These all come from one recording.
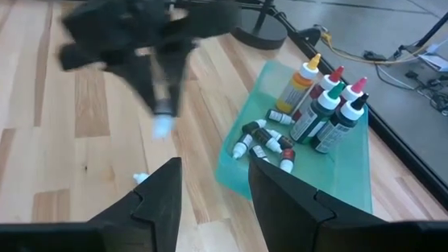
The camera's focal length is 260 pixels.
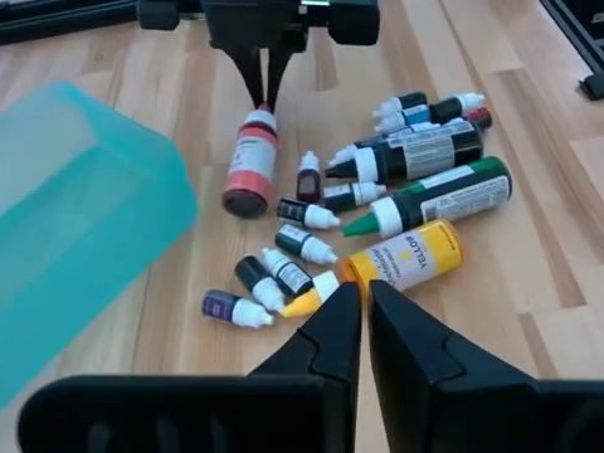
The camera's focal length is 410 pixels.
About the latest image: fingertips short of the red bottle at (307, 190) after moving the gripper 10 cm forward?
Yes
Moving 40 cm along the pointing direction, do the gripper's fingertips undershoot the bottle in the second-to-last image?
No
